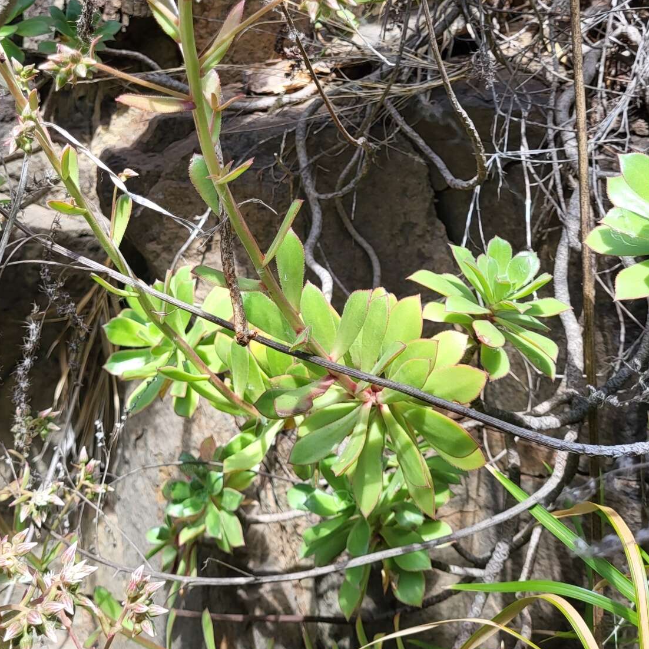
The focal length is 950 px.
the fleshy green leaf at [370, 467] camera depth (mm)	546
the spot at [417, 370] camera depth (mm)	523
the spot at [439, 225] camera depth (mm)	756
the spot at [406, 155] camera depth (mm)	764
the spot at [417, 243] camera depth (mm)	760
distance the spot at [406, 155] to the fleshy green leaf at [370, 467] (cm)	29.4
